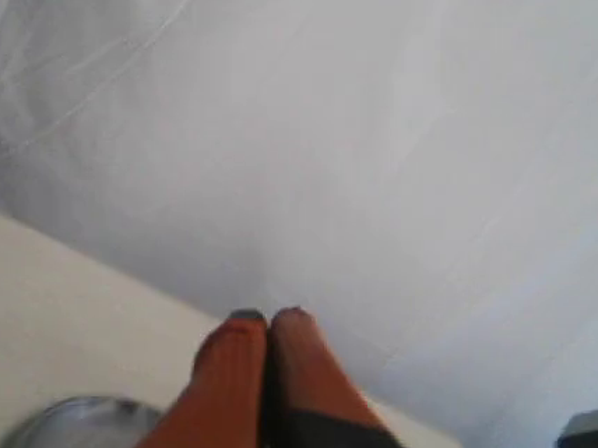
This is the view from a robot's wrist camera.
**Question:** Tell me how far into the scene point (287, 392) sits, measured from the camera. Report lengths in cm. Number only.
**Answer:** 9.1

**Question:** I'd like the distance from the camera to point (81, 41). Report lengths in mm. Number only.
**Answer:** 759

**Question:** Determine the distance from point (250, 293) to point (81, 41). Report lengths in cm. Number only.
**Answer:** 43.6

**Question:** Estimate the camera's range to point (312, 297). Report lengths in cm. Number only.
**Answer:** 104.7

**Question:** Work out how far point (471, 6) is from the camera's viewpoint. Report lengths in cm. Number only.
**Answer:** 87.4

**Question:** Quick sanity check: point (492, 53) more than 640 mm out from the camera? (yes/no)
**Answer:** Yes

